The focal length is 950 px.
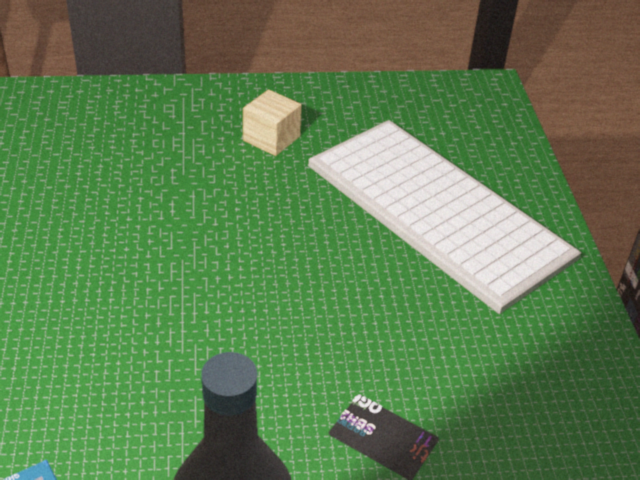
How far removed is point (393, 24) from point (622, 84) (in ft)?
2.379

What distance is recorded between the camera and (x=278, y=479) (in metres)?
0.569

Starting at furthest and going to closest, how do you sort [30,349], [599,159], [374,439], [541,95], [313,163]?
1. [541,95]
2. [599,159]
3. [313,163]
4. [30,349]
5. [374,439]

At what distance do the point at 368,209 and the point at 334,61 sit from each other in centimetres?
182.4

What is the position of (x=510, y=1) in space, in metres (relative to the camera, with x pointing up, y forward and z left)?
(0.572, 2.267, -0.457)

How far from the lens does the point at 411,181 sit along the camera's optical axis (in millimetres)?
1084

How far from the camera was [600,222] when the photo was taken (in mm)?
2340

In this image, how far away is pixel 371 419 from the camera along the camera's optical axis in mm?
857

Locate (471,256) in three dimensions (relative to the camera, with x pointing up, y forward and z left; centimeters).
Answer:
(-1.7, 100.1, -16.0)

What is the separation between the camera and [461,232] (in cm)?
102.8

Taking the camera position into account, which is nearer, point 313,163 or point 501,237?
point 501,237

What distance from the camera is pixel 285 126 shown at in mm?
1122

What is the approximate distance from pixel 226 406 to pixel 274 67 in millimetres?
2352

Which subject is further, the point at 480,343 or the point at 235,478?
the point at 480,343

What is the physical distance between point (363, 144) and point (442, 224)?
0.528ft

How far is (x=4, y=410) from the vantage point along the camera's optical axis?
0.846 m

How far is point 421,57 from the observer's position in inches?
112.46
